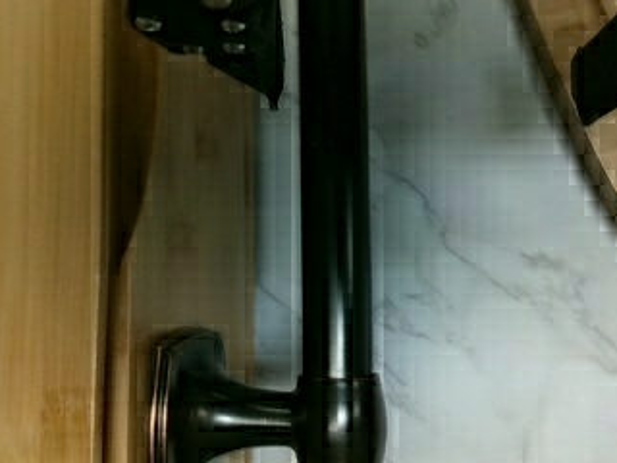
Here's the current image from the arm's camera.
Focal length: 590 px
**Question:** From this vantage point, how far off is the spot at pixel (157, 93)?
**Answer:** 7.0 in

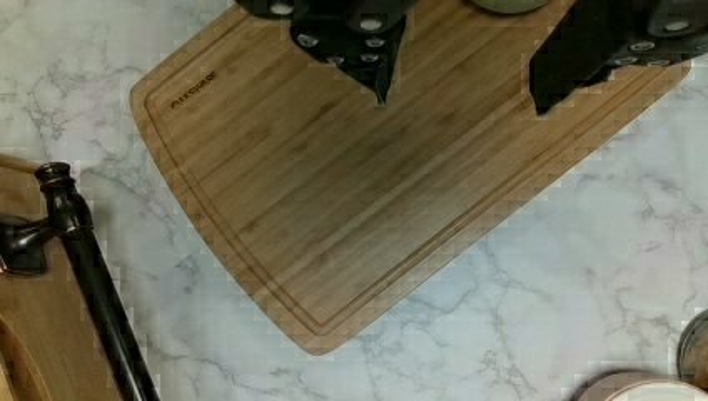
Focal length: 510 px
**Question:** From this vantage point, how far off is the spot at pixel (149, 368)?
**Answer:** 17.7 in

